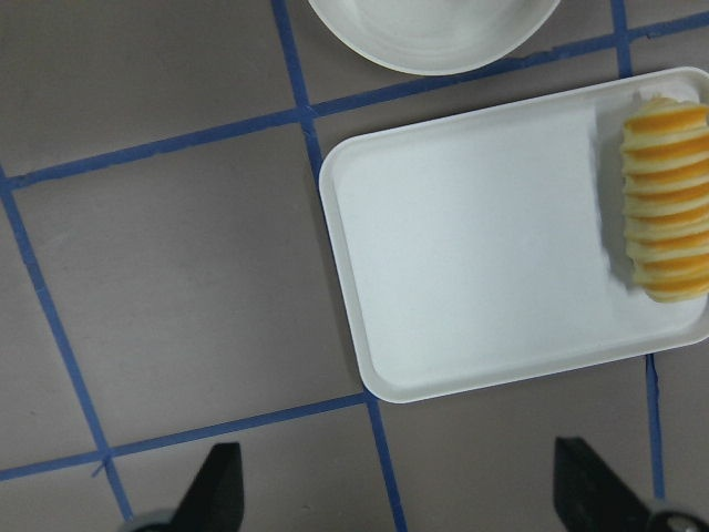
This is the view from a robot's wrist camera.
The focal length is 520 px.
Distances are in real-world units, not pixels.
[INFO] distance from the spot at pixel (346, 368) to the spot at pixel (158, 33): 29.5 cm
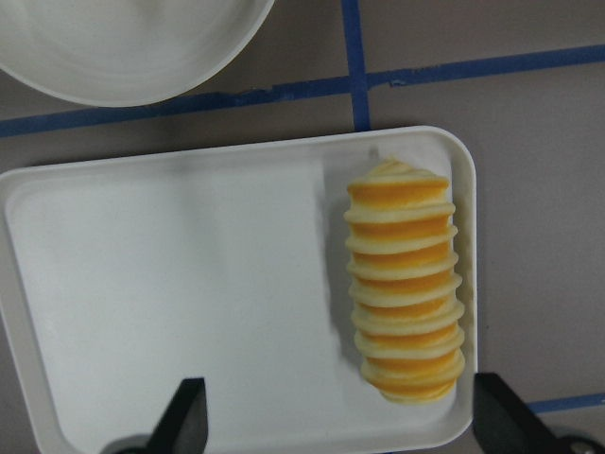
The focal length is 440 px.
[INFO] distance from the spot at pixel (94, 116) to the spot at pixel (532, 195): 27.8 cm
